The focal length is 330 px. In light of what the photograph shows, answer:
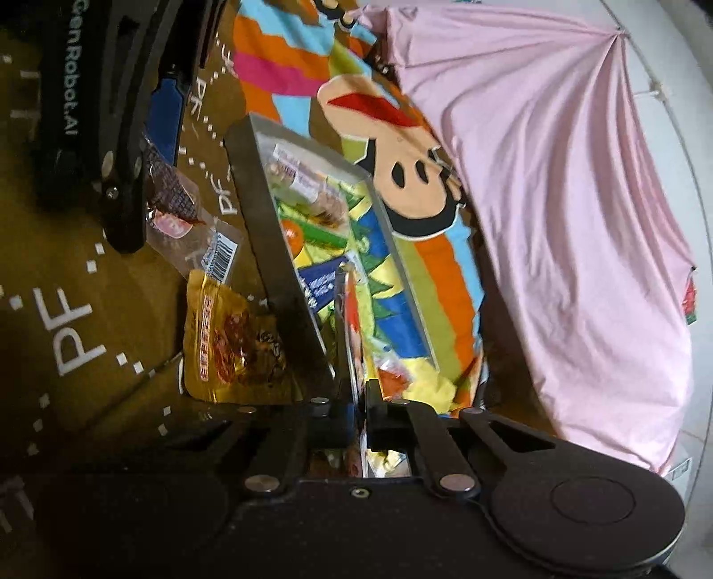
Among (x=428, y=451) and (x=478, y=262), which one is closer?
(x=428, y=451)

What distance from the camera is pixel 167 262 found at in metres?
0.146

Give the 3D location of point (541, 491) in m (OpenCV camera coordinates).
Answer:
(0.034, 0.035, 0.049)

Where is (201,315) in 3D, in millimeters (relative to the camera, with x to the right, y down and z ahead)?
(-75, 4, 144)

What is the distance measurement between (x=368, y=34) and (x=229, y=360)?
32.46 inches

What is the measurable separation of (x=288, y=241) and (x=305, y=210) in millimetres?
86

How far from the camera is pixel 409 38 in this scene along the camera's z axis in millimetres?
619

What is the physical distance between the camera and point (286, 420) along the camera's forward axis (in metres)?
0.084

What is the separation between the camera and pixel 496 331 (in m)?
0.747

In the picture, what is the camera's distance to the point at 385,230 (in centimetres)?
45.9

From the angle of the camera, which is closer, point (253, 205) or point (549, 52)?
point (253, 205)

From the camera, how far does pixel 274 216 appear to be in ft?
0.756

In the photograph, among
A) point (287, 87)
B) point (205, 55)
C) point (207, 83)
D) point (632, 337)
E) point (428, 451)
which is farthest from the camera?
point (632, 337)

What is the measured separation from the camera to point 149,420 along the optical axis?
105mm

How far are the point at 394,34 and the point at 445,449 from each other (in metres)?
0.866

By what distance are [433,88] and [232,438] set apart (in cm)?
88.8

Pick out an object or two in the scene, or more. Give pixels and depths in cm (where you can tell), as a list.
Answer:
- pink cloth [557,178]: 65.1 cm
- flat snack packet [346,312]

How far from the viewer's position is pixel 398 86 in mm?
691
